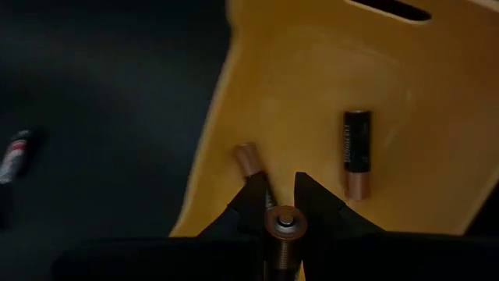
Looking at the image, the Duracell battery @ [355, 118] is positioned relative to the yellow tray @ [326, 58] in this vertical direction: down.
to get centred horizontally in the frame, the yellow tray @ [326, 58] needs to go left.
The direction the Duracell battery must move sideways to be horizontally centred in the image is left.
